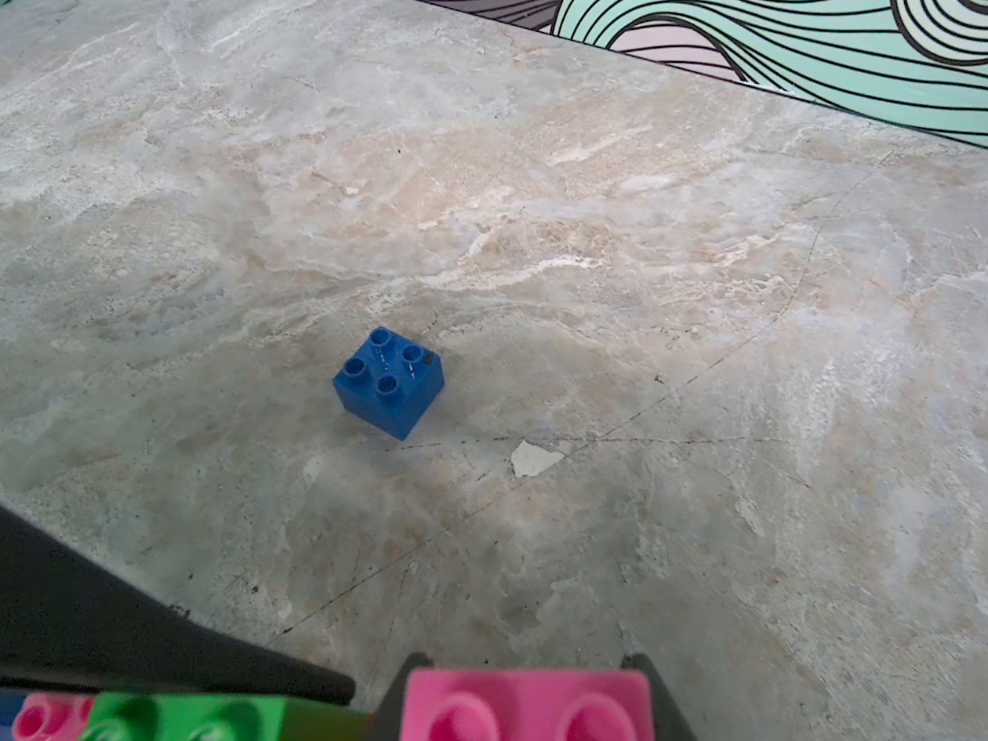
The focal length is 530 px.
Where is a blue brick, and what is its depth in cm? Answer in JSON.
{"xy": [388, 383], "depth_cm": 21.2}
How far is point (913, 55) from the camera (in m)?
0.35
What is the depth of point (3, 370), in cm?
23.7
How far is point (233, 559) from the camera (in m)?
0.19
